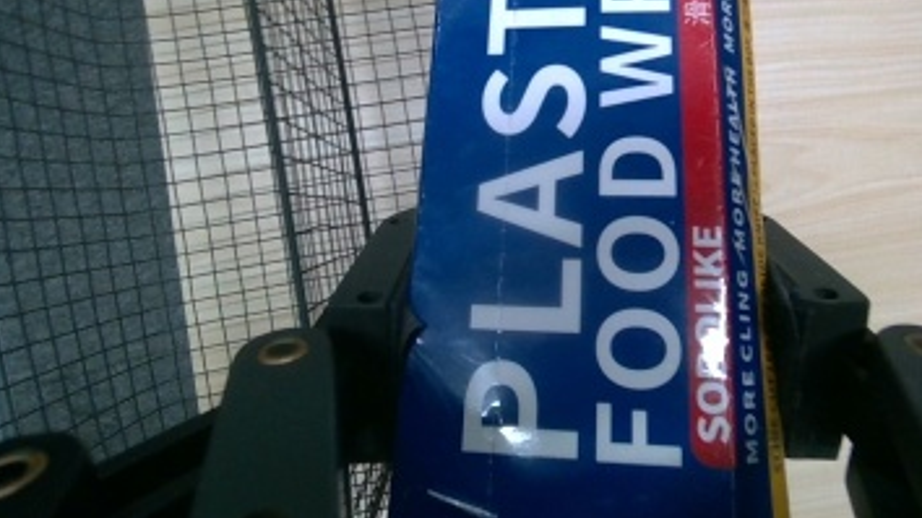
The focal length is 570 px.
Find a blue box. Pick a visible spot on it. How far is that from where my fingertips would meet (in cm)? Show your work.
Where the fingertips would meet: pixel (566, 248), depth: about 11.4 cm
Blue box: pixel (592, 222), depth: about 7.9 cm
Ahead = object depth - fingertip depth = 7.9 - 11.4 = -3.5 cm
Right of the fingertips: about 0.1 cm
Down from the fingertips: about -0.6 cm
Distance = sqrt(ahead^2 + right^2 + down^2) = sqrt((-3.5)^2 + 0.1^2 + (-0.6)^2) = 3.6 cm
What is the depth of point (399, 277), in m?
0.083
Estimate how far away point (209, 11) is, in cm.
33.7
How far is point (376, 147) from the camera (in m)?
0.343
